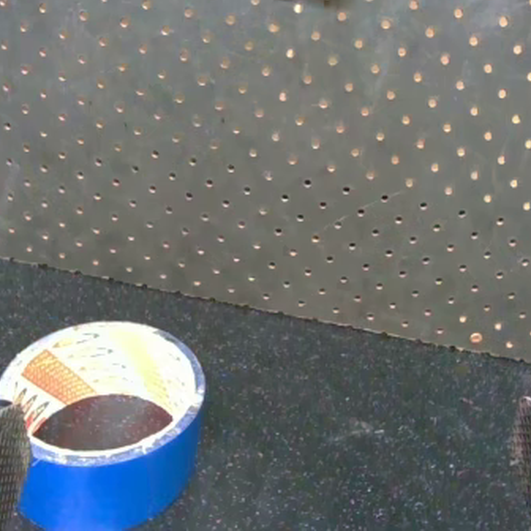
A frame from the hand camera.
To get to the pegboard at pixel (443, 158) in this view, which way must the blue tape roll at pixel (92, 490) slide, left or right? Right
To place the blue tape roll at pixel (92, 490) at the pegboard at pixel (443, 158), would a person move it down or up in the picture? Up
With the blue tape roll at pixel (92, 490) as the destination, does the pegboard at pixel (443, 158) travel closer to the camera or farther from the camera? Closer
